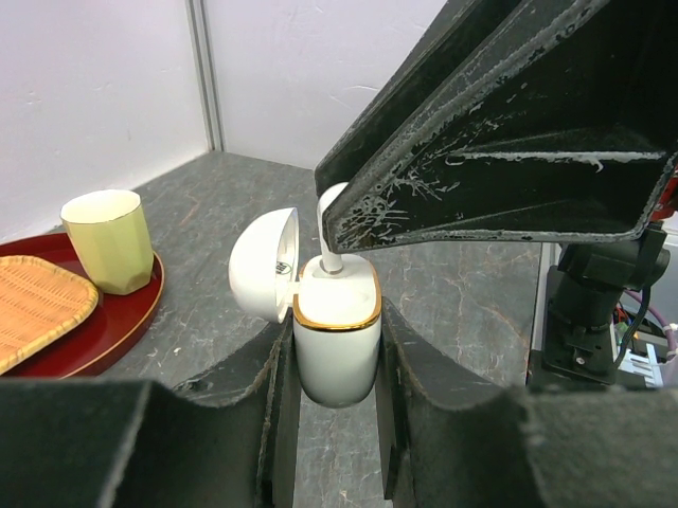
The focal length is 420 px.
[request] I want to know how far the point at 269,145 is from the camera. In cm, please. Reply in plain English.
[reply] The camera is separated from the point at 269,145 by 91.7 cm.
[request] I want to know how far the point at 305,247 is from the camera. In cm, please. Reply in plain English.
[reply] The camera is separated from the point at 305,247 by 62.1 cm.
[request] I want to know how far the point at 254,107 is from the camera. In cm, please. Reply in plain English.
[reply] The camera is separated from the point at 254,107 by 88.6 cm.
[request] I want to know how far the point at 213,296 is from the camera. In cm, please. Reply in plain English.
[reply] The camera is separated from the point at 213,296 by 52.3 cm.
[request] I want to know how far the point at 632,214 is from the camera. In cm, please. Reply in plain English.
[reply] The camera is separated from the point at 632,214 by 10.3 cm.
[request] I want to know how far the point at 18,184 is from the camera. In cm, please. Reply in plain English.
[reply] The camera is separated from the point at 18,184 by 61.6 cm.
